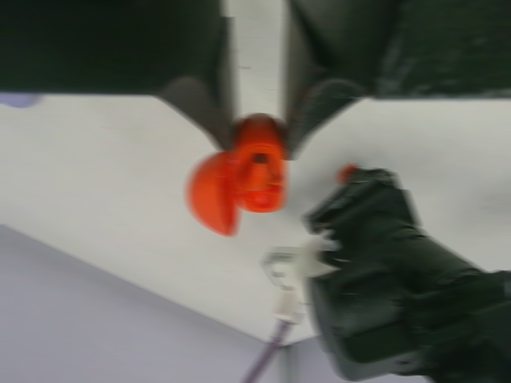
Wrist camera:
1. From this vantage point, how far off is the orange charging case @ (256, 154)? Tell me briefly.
I'd estimate 11.8 cm.
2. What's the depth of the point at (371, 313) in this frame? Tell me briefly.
20.3 cm, roughly.
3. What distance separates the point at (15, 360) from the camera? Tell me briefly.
The depth is 45.1 cm.
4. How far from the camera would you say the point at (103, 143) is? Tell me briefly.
Its depth is about 38.0 cm.
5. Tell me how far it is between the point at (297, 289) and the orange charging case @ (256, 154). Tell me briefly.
It's about 21.6 cm.
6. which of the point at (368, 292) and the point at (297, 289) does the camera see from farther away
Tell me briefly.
Probably the point at (297, 289).
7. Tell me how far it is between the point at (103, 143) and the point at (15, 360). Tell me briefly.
35.4 cm or so.
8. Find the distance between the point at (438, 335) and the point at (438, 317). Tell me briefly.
It's about 1.4 cm.
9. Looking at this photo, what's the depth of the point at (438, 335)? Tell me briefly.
Looks like 18.9 cm.
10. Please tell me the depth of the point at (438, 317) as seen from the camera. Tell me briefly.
Roughly 20.0 cm.
